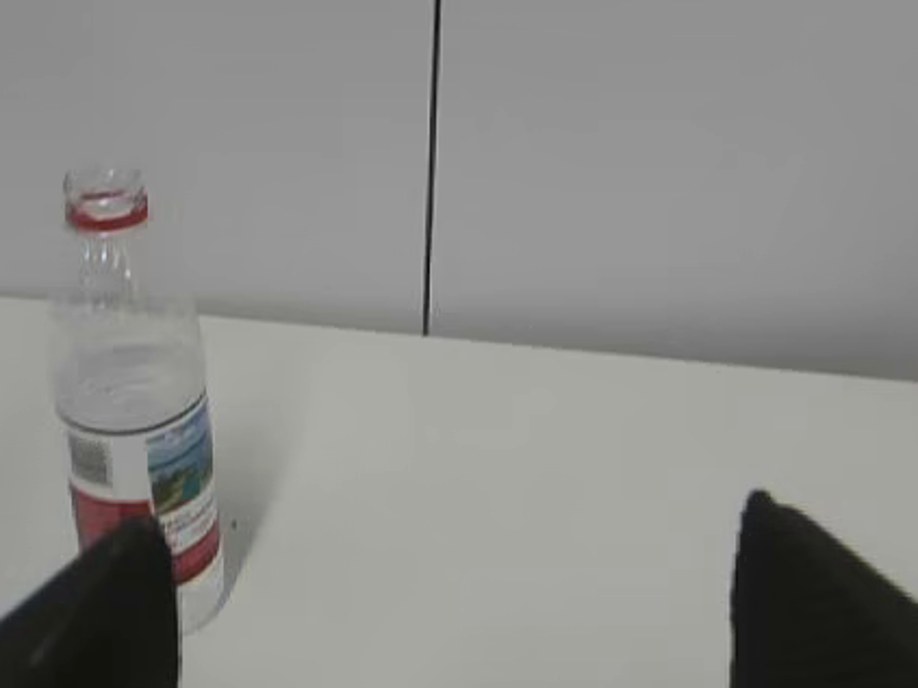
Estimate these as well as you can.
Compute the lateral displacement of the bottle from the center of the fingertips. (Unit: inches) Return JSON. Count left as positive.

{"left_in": 4.9}

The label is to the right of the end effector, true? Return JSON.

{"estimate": false}

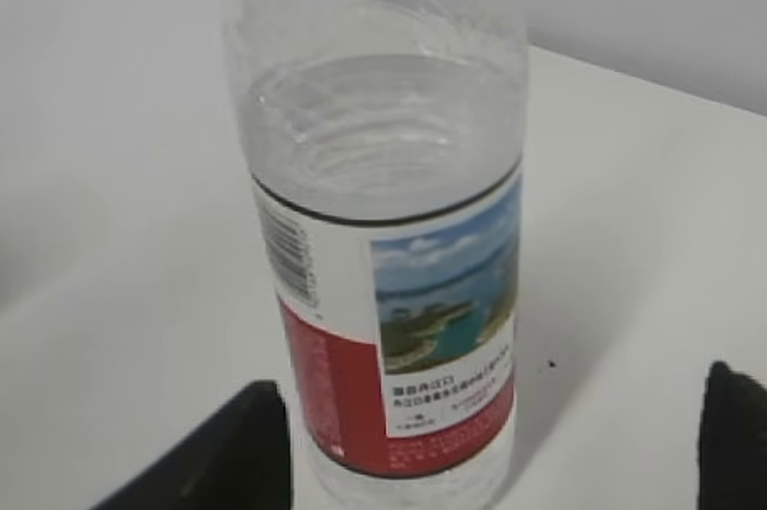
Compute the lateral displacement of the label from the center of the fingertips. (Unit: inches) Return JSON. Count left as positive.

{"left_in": 0.8}

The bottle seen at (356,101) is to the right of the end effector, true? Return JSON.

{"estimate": false}

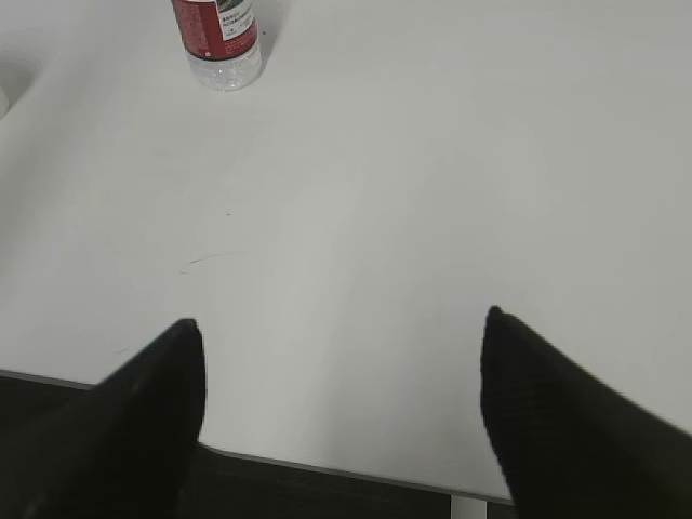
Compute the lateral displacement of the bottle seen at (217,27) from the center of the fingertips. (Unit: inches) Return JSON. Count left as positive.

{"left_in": 3.6}

